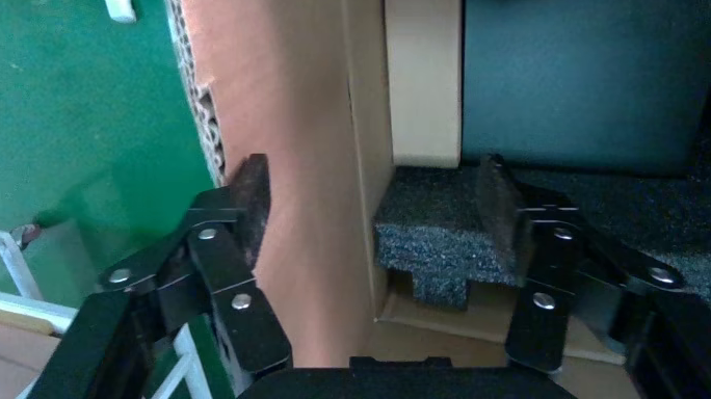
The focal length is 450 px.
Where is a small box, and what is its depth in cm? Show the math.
Position in the image: (11, 344)
Edge pixels: (9, 361), (20, 329)
Size in pixels = sqrt((20 - 9)^2 + (361 - 329)^2) = 34 px
Physical size: about 7.4 cm
Depth = focal length * physical size / size in pixels = 450 * 7.4 / 34 = 97.9 cm
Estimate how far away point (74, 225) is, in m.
1.559
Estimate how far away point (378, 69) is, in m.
0.320
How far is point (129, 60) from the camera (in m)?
1.116
